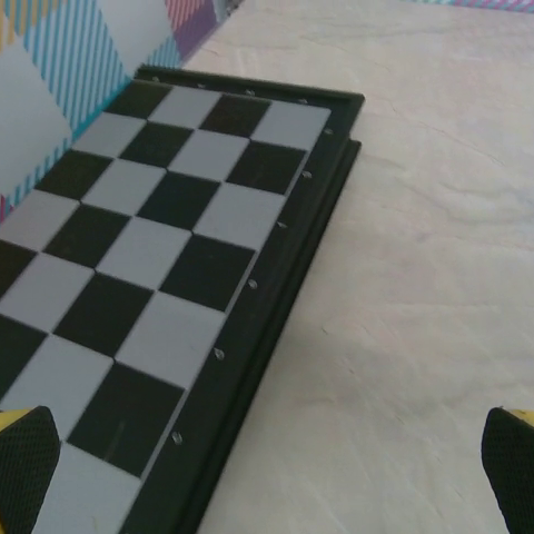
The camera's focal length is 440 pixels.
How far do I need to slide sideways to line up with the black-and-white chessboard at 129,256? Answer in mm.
75mm left.
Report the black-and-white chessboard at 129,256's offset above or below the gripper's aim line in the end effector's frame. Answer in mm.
26mm down.
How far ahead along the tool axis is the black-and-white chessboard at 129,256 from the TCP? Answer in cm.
14.9cm.
